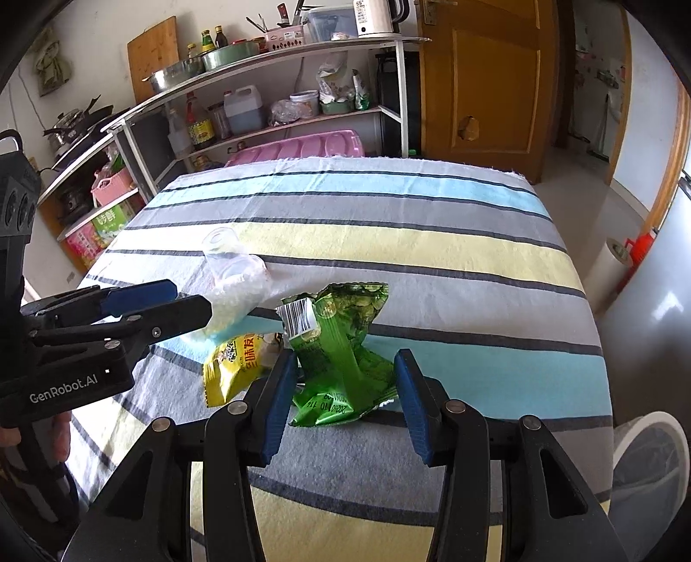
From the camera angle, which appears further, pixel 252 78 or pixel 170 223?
pixel 252 78

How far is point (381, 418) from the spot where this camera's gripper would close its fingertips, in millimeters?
34

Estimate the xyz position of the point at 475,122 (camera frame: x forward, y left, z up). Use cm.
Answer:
(90.4, -58.9, 75.2)

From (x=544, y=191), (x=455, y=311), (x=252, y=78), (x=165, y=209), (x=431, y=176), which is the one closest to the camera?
(x=455, y=311)

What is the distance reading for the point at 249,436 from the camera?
2.63 inches

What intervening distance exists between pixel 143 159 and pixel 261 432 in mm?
1132

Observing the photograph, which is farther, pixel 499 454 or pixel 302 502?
pixel 302 502

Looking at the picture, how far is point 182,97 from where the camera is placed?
780mm

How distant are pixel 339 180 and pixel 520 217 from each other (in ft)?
0.66

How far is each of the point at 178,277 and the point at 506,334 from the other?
26.9cm

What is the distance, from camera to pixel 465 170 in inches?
10.92

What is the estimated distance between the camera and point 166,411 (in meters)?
0.13

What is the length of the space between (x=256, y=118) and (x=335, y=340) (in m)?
1.18

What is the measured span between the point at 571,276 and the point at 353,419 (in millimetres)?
205

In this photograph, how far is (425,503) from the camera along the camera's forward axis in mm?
91

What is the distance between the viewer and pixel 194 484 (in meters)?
0.10

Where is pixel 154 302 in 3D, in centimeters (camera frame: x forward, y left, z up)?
(15.2, 13.2, -0.8)

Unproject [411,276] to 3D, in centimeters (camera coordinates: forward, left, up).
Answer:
(18.2, -4.8, 1.0)

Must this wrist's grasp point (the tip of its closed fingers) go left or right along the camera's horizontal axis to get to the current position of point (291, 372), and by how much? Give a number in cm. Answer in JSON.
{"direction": "left", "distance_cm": 2.3}

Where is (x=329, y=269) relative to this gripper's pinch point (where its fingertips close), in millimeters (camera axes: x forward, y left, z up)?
(67, 11, 52)

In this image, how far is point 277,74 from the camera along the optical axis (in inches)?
35.77

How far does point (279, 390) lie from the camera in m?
0.09

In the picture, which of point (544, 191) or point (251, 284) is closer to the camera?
point (251, 284)

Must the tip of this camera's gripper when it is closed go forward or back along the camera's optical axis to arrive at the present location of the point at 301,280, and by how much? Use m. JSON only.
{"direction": "forward", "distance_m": 0.063}

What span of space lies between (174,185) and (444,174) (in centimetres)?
44.3

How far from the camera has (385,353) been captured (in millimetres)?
147

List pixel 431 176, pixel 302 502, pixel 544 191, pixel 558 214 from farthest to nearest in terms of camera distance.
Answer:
pixel 544 191 > pixel 558 214 > pixel 431 176 > pixel 302 502
